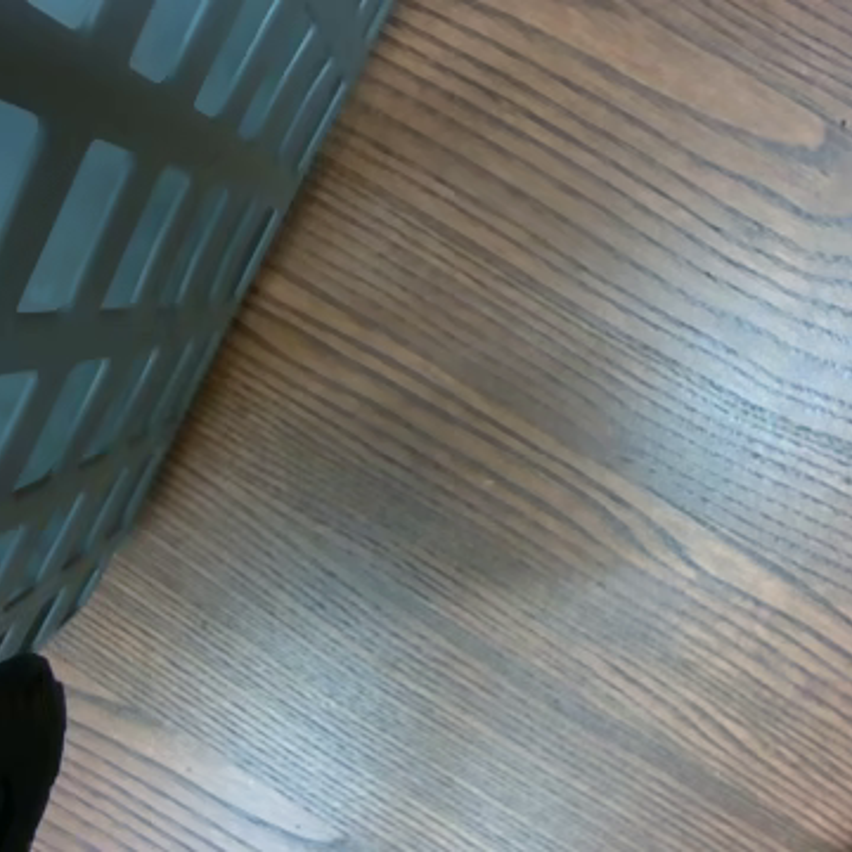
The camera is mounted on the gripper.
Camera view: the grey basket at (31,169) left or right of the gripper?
Left.
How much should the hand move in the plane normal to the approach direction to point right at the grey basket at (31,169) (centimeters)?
5.1 centimeters to the left, 6.0 centimeters up.
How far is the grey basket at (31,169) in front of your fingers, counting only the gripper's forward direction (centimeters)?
2.7 centimeters.
